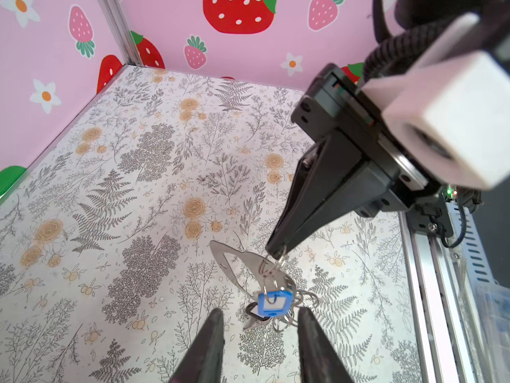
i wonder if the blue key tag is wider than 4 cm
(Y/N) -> N
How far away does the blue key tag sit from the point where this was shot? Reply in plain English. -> In camera coordinates, the blue key tag has a depth of 15.2 cm.
